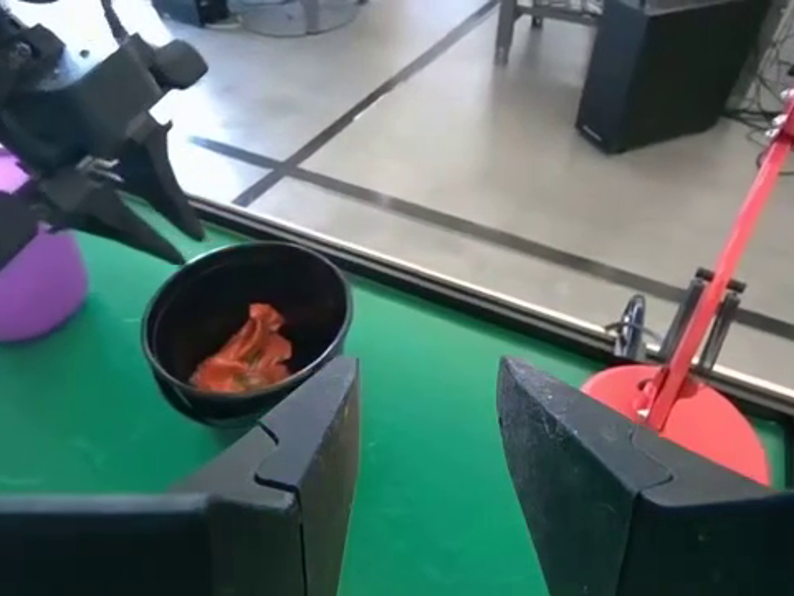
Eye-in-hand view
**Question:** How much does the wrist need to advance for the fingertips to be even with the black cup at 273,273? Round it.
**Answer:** Approximately 13 in

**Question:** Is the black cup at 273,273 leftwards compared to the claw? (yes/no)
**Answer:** Yes

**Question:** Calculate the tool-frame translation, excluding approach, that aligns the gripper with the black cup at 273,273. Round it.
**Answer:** Left by 4 in / down by 3 in

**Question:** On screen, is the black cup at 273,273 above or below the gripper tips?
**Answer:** Above

